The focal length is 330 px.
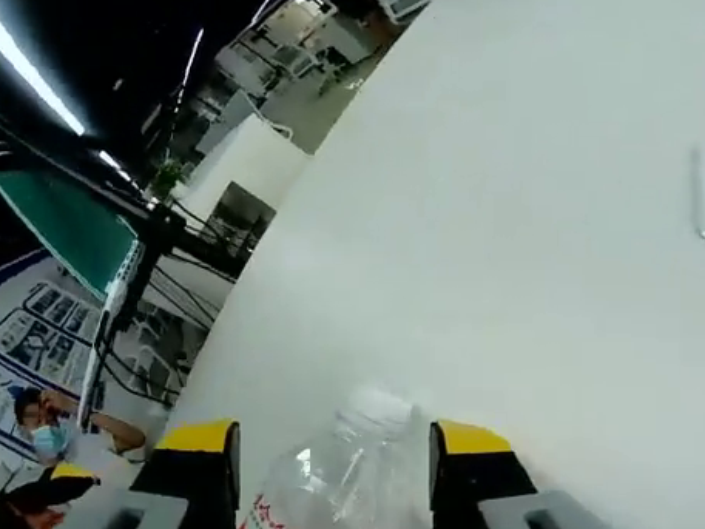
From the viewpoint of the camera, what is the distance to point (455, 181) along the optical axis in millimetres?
228

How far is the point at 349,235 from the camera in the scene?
0.296 m

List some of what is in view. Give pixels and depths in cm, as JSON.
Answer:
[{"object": "bottle", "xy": [313, 512], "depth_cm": 10.8}]

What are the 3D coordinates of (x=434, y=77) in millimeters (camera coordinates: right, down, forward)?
(101, -224, 335)

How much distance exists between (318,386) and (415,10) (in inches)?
105.03

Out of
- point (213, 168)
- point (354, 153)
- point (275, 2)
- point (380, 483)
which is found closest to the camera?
point (380, 483)

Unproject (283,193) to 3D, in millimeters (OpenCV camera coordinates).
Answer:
(-388, -406, 1784)

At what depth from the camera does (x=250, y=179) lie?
65.22 inches

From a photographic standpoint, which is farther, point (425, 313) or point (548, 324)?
point (425, 313)

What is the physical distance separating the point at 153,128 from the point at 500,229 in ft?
17.612

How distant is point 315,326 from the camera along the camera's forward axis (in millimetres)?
264

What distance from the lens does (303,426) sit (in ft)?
0.699

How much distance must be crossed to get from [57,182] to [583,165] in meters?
0.641

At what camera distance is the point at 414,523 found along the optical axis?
121mm

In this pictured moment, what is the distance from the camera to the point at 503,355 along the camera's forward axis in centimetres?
14.3

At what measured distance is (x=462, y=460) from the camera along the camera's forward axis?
77 mm

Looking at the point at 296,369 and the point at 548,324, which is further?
the point at 296,369

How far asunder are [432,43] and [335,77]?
13.401 ft
